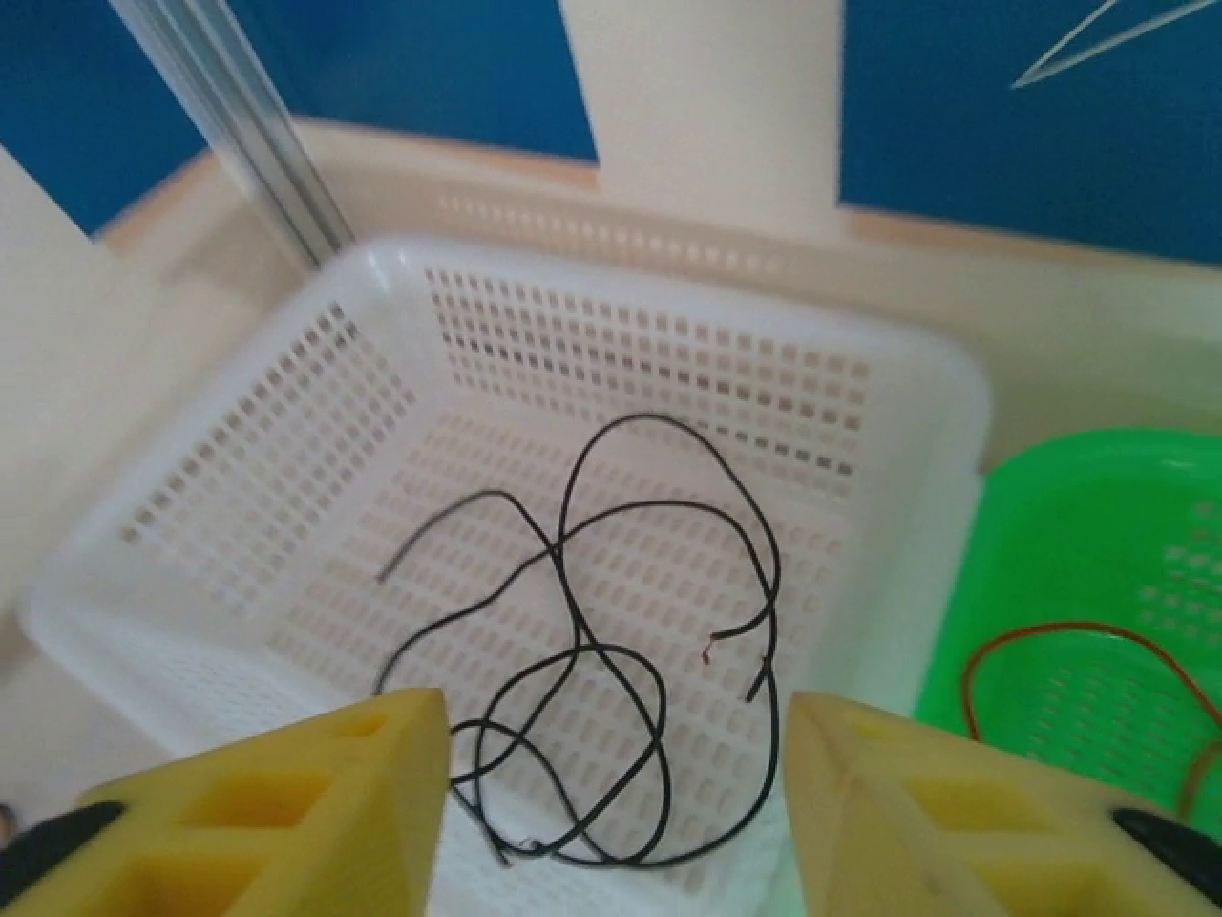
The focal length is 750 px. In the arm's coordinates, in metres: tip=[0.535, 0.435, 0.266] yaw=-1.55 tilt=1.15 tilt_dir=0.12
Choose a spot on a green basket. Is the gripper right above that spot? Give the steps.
Green basket: pixel (1100, 524)
Going straight down, the gripper lands: below the image
Gap right in the image ≈ 0.145 m
Gap up in the image ≈ 0.120 m
Image right, in the arm's axes = (cos(yaw), sin(yaw)) = (cos(-1.55), sin(-1.55)) = (0.021, -1.000)
Image up, in the arm's axes = (-sin(yaw), cos(yaw)) = (1.000, 0.021)
Move = gap right × image right + gap up × image up = 0.145 × (0.021, -1.000) + 0.120 × (1.000, 0.021) = (0.123, -0.142) m
New position = tip + move = (0.535, 0.435) + (0.123, -0.142) = (0.658, 0.293) m
Length of the move = √(0.123² + (-0.142)²) = 0.188 m
Lined up (within 0.02 m)? 0.188 ≥ 0.02, so no
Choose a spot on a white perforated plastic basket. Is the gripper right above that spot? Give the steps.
White perforated plastic basket: pixel (434, 371)
Going straight down, the gripper lands: below the image
Gap right in the image ≈ -0.159 m
Gap up in the image ≈ 0.296 m
Image right, in the arm's axes = (cos(yaw), sin(yaw)) = (cos(-1.55), sin(-1.55)) = (0.021, -1.000)
Image up, in the arm's axes = (-sin(yaw), cos(yaw)) = (1.000, 0.021)
Move = gap right × image right + gap up × image up = -0.159 × (0.021, -1.000) + 0.296 × (1.000, 0.021) = (0.293, 0.165) m
New position = tip + move = (0.535, 0.435) + (0.293, 0.165) = (0.828, 0.600) m
Length of the move = √(0.293² + 0.165²) = 0.336 m
Lined up (within 0.02 m)? 0.336 ≥ 0.02, so no
